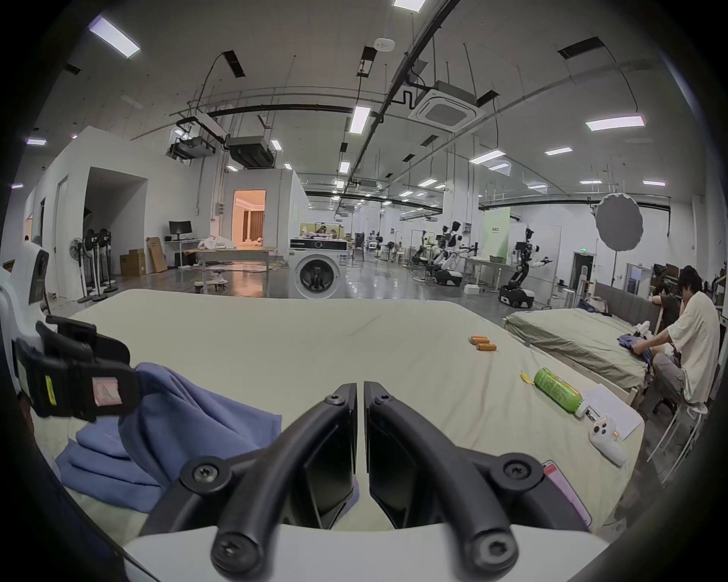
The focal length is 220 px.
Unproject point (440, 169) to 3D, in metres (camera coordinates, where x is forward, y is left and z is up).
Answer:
(7.454, -3.063, 4.927)

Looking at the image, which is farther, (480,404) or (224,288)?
(224,288)

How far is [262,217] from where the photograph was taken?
252.15 inches

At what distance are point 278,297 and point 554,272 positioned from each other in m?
5.093

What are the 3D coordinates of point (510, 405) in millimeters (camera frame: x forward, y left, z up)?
(354, -317, -247)

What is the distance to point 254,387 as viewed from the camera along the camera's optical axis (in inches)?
14.68

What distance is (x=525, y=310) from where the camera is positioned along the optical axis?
3.303 meters

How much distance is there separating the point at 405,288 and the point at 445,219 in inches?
157.21

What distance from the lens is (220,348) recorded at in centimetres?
48.3

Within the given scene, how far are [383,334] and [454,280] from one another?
4.495 m

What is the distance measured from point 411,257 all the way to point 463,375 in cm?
799.8

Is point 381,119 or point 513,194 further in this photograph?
point 513,194

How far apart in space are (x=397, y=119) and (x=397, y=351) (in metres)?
7.845

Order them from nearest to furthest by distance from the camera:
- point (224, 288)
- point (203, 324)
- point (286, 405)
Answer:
point (286, 405)
point (203, 324)
point (224, 288)

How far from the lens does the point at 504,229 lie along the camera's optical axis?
4345 millimetres

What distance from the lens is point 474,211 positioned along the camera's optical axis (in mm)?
6429

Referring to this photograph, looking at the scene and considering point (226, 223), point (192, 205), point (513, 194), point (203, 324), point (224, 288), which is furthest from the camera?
point (513, 194)

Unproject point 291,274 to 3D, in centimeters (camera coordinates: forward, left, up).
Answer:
(205.9, 72.7, 16.7)

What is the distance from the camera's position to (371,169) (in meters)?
8.883

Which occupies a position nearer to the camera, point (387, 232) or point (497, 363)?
point (497, 363)

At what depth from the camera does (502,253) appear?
172.43 inches

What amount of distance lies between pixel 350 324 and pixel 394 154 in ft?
32.575

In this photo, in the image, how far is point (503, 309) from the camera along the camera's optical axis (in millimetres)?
3219
